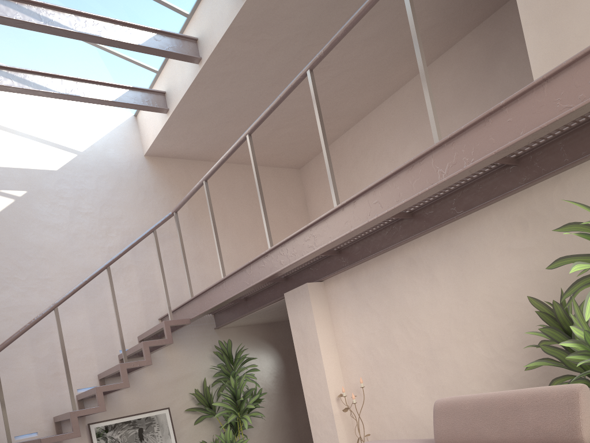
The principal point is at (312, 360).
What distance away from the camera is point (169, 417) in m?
6.02

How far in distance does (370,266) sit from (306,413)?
3.40 m

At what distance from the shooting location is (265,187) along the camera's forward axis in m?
7.38

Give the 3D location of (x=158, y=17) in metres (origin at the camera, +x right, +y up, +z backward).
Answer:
(-1.47, 3.27, -4.97)

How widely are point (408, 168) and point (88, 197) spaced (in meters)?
4.44

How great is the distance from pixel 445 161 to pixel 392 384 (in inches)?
77.8

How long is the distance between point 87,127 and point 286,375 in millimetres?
3826

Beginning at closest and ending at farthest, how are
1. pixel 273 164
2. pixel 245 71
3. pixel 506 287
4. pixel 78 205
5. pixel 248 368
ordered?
pixel 506 287 < pixel 245 71 < pixel 78 205 < pixel 248 368 < pixel 273 164

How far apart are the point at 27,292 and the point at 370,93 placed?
4.38 m

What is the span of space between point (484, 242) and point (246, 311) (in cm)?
320

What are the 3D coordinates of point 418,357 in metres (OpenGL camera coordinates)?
(0.80, 0.03, -3.96)

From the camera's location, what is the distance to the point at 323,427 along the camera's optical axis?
4.77 metres

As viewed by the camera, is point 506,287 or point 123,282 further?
point 123,282

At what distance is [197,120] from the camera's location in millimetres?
5856

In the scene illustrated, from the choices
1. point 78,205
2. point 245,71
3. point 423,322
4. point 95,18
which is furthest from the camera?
point 78,205

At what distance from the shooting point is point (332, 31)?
15.7ft

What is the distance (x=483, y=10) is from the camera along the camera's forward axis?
194 inches

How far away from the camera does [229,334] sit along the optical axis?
6.73 m

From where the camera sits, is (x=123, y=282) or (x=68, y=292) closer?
(x=68, y=292)

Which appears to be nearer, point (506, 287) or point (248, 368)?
point (506, 287)

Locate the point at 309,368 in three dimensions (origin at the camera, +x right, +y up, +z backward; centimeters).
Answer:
(-3, -7, -482)

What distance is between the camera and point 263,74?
5241 millimetres

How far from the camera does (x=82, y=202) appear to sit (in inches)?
233
